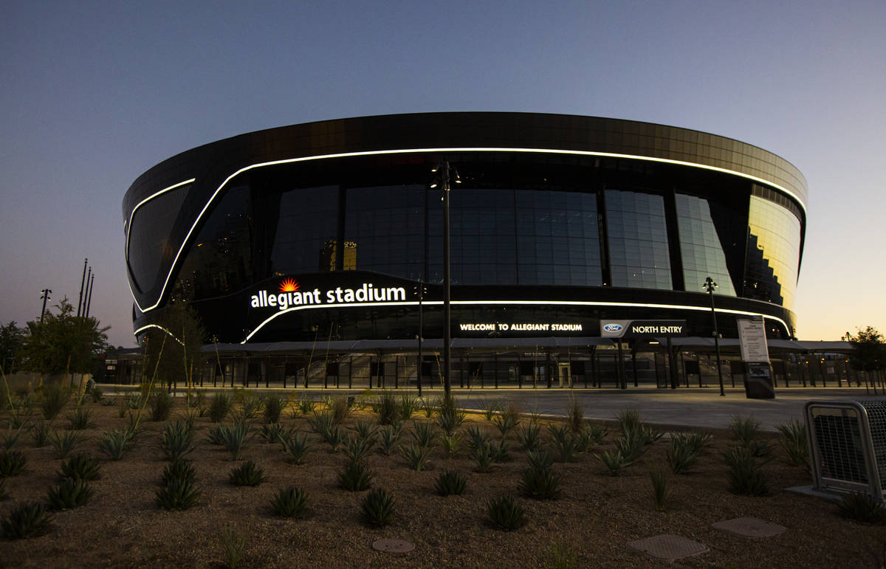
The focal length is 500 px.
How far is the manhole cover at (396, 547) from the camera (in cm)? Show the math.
Opposite edges: (371, 544), (415, 548)
True span ≈ 39.3 cm
Span in pixels = √((415 − 371)² + (548 − 544)²) = 44 px
Depth = focal length × true span ÷ span in pixels = 500 × 39.3 ÷ 44 = 446.6 cm
